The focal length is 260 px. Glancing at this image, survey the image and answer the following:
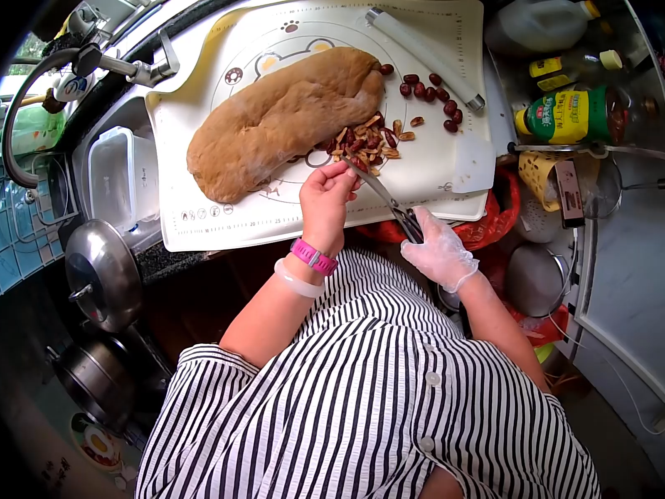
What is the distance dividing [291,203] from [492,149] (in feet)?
1.270

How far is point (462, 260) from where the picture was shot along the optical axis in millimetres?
310

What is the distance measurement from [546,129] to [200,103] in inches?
24.39

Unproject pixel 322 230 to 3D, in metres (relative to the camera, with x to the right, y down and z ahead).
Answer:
(-0.012, -0.024, 0.311)

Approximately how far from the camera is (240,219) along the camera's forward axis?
0.444 m

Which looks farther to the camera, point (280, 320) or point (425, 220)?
point (425, 220)

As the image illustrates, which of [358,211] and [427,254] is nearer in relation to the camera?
[427,254]

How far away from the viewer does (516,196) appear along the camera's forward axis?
0.449m

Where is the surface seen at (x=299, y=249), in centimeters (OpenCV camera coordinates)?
(-4.2, 0.0, 31.8)

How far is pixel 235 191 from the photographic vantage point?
1.342ft

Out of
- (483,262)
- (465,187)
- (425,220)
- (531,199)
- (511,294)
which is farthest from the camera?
(483,262)

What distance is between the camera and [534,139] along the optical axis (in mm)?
322

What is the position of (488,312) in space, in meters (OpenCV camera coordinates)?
(0.203, 0.083, 0.282)

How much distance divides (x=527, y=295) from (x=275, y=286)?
70.9 cm

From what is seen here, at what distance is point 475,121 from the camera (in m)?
0.375

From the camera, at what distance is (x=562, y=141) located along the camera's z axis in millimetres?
252

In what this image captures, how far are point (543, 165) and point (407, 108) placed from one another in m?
0.266

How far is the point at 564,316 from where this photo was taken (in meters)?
0.498

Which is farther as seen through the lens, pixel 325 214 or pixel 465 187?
pixel 465 187

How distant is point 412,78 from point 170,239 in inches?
22.65

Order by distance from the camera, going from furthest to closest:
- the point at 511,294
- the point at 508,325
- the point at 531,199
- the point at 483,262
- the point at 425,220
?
the point at 483,262 → the point at 511,294 → the point at 531,199 → the point at 425,220 → the point at 508,325

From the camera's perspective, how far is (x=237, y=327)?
0.314 m

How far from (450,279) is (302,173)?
0.954 ft
